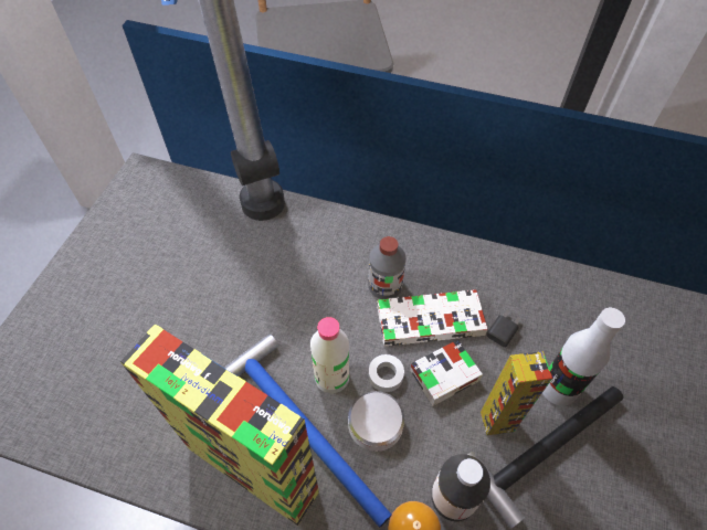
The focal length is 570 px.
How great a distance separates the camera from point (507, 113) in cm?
98.5

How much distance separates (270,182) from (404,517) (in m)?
0.624

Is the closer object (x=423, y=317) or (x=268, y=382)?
(x=268, y=382)

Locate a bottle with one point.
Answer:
(387, 268)

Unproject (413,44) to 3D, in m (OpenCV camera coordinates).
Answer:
(0.286, -1.046, 2.703)

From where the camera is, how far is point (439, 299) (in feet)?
3.230

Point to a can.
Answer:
[376,421]

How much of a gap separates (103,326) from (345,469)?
19.18 inches

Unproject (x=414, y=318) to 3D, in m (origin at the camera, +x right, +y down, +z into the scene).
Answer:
(0.104, 0.091, 0.963)

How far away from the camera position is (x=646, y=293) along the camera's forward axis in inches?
40.21

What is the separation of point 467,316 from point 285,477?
466 millimetres

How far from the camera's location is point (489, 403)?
83.9 cm

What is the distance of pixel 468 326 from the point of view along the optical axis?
95.5cm

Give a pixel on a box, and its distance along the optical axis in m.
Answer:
(431, 318), 0.963 m

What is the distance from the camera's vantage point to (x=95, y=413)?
2.930 feet

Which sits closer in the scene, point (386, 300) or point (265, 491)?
point (265, 491)

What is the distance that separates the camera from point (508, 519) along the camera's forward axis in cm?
78.6

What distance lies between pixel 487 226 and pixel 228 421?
0.820 meters

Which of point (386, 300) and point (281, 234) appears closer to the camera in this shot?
point (386, 300)

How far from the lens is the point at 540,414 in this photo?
35.19 inches
